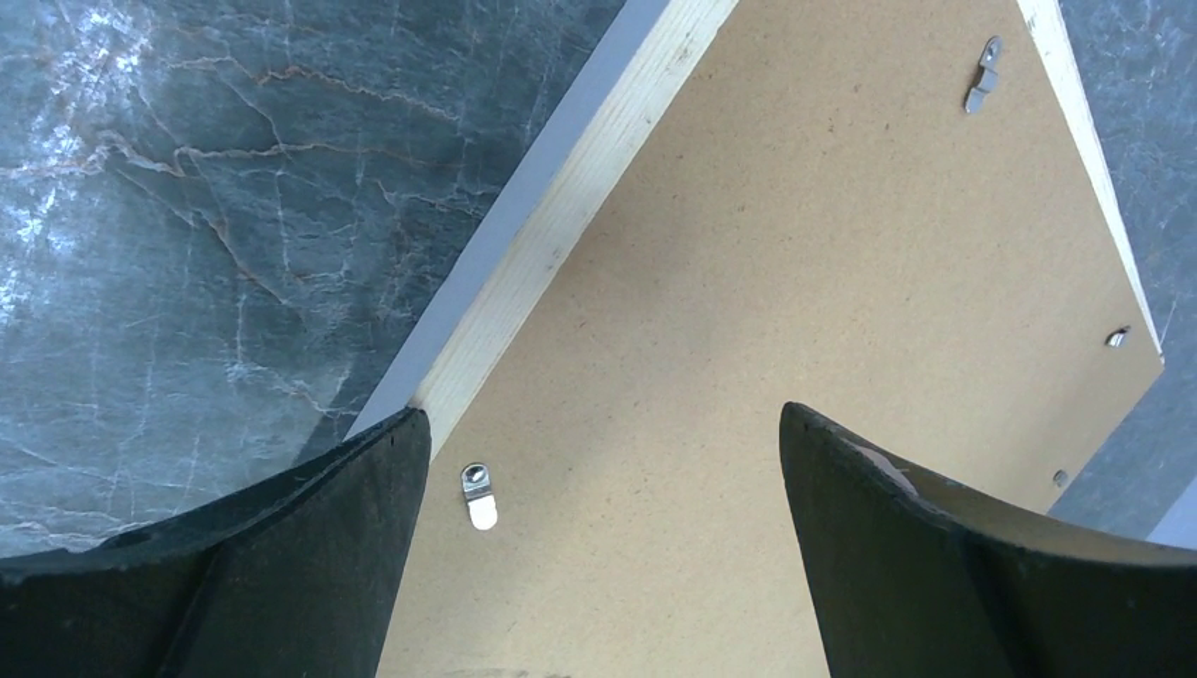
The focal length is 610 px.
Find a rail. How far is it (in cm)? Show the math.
Position in the image: (565, 235)
Edge pixels: (503, 191), (577, 241)
Apparent size = sqrt((577 - 503)**2 + (241 - 191)**2) = 89 px
Actual size ~ 2.3 cm
Distance = focal length * actual size / apparent size = 610 * 2.3 / 89 = 15.8 cm
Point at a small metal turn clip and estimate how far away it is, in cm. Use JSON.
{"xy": [480, 496], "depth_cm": 18.0}
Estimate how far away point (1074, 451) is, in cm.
43.4
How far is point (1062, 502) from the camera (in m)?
0.475
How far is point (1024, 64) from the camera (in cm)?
22.6
